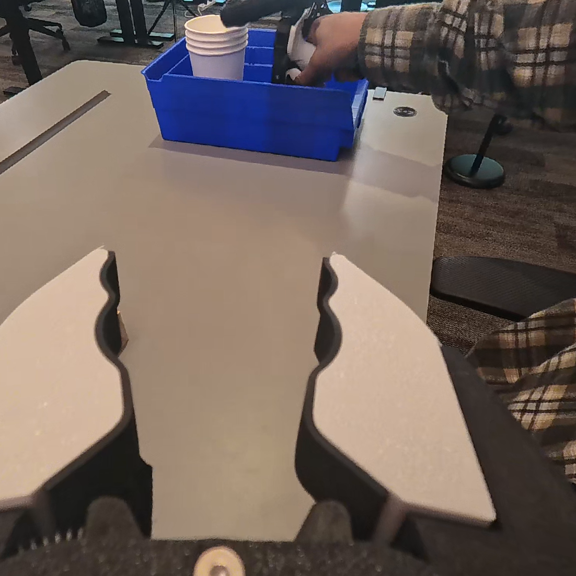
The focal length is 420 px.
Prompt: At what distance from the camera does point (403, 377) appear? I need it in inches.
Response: 3.4

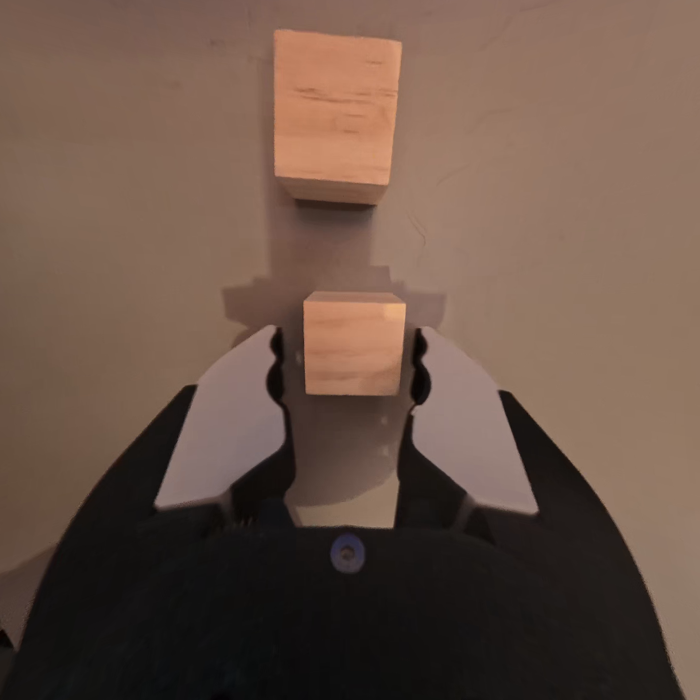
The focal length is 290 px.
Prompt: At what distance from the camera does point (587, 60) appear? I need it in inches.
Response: 4.7

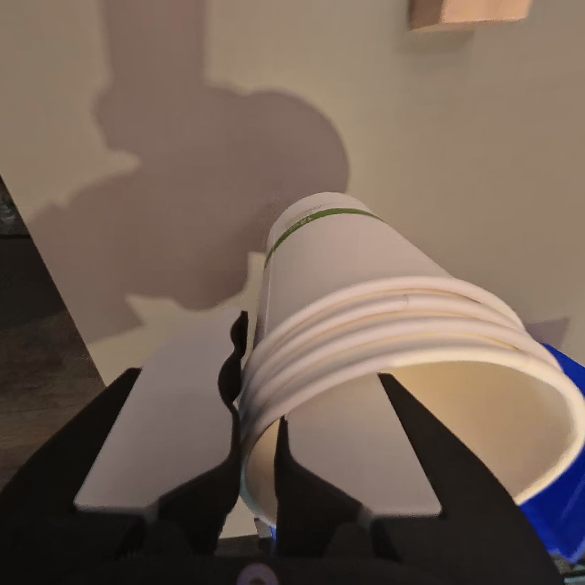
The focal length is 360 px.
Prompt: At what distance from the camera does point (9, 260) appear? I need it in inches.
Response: 11.4

